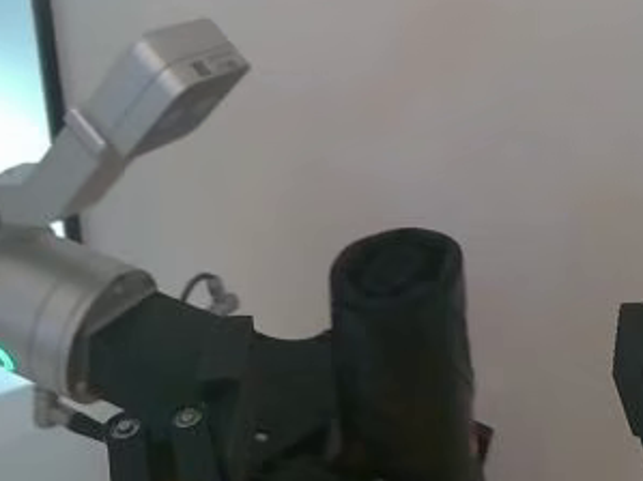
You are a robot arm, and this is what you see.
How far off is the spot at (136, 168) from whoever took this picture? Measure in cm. approx. 83.5 cm
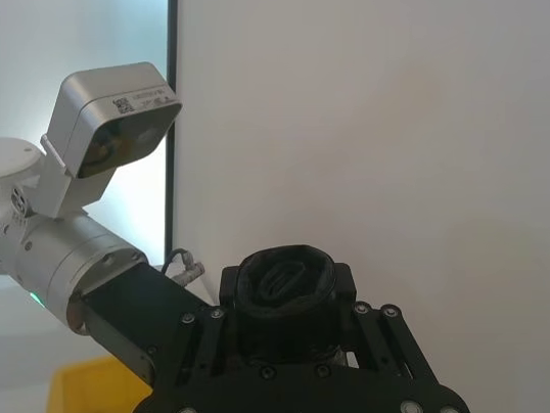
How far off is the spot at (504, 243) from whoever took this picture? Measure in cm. approx. 28.6 cm
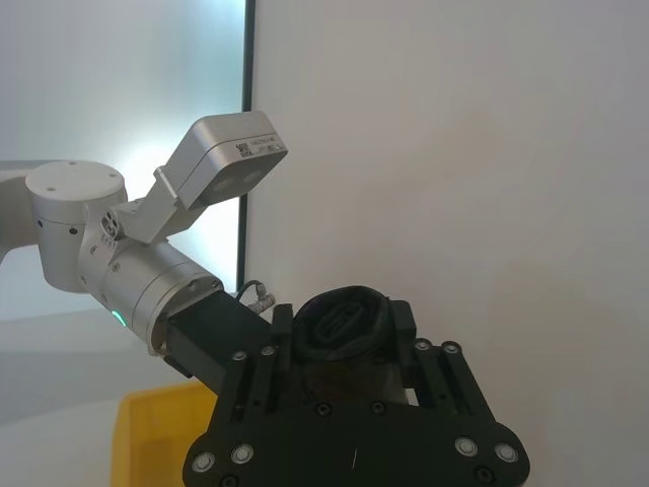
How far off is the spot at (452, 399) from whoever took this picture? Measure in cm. approx. 12.9 cm
